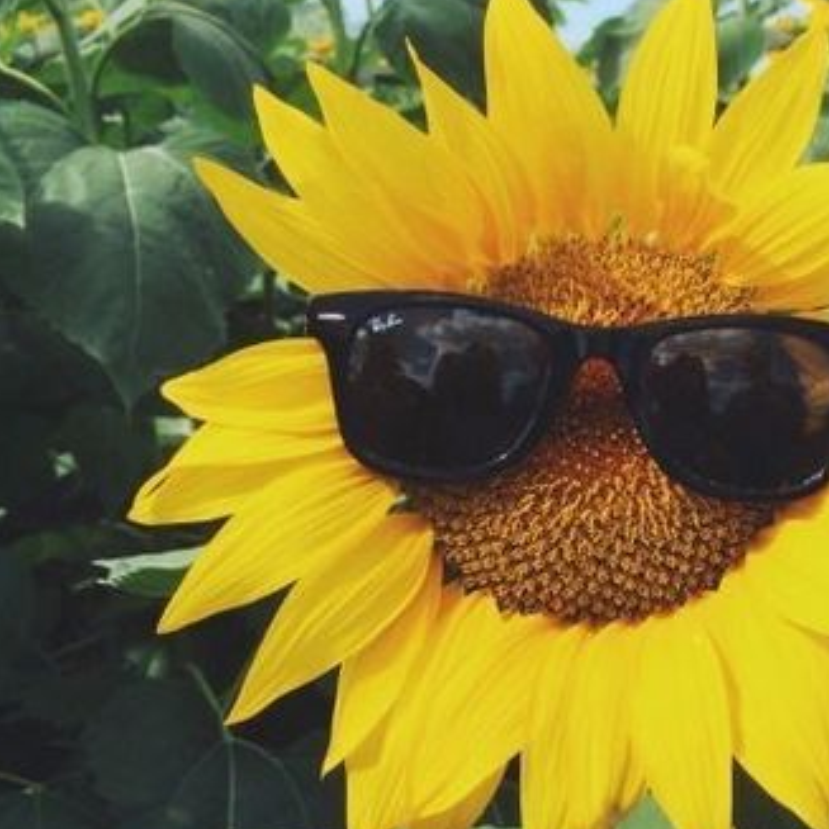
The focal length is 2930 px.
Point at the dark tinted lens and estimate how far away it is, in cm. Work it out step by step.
Position in the image: (439, 389)
Edge pixels: (340, 406), (546, 371)
Span in the image = √((546 − 340)² + (406 − 371)²) = 209 px
Real span ≈ 5.3 cm
Depth = focal length × real span / span in the image = 2930 × 5.3 / 209 = 74.3 cm
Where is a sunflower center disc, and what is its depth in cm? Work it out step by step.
Position in the image: (597, 462)
Edge pixels: (576, 619), (622, 239)
Span in the image = √((622 − 576)² + (619 − 239)²) = 383 px
Real span ≈ 10.0 cm
Depth = focal length × real span / span in the image = 2930 × 10.0 / 383 = 76.5 cm
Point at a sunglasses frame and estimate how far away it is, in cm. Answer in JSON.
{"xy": [597, 346], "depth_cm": 74.6}
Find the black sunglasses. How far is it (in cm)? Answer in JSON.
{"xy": [528, 366], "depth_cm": 74.7}
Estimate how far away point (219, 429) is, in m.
0.770
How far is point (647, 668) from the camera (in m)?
0.747
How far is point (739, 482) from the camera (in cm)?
75.1
